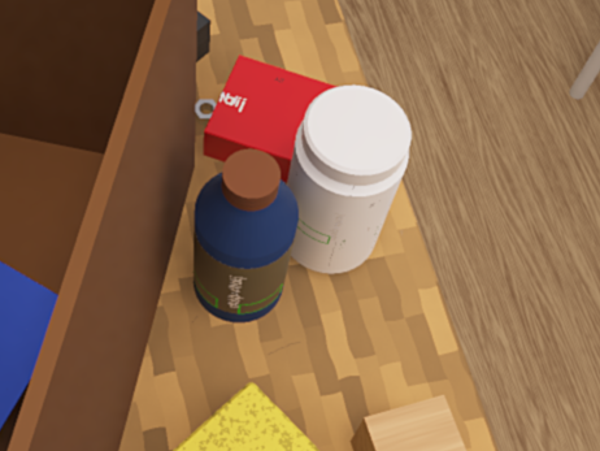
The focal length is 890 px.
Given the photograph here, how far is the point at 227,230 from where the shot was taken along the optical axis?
47.4 centimetres

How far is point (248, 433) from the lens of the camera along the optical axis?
1.633ft

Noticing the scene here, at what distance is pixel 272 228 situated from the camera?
0.48 m

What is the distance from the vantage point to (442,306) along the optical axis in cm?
58.1

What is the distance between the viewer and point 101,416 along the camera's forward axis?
1.405ft

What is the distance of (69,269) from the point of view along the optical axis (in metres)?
0.33

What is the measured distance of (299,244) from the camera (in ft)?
1.84
